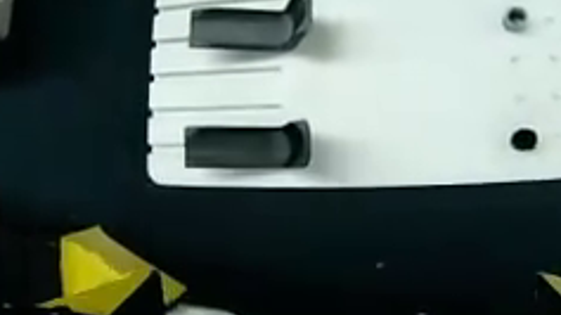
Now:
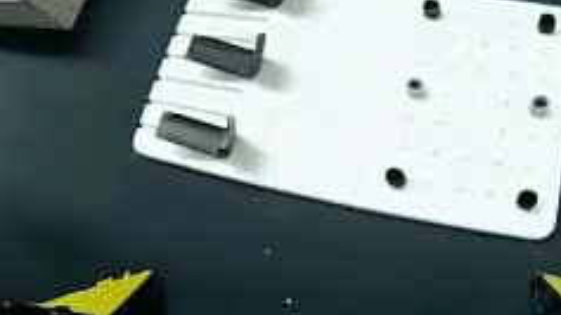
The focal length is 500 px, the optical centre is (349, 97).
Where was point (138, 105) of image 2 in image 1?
[138, 121]
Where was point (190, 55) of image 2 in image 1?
[196, 39]
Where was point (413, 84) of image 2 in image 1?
[512, 15]
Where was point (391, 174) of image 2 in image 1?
[519, 136]
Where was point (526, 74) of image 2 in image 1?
out of view
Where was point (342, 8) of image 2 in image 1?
out of view
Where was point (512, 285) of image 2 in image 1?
out of view
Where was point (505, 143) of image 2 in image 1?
out of view
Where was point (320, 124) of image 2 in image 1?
[408, 91]
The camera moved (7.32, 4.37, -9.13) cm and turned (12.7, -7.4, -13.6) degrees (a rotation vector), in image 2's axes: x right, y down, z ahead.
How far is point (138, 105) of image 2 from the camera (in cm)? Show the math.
Match in image 1: (138, 121)
Lens distortion: too large to triangulate
Depth by eye ≈ 37.9 cm
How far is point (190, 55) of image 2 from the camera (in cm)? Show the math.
Match in image 1: (196, 39)
Lens distortion: too large to triangulate
Depth by eye ≈ 34.5 cm
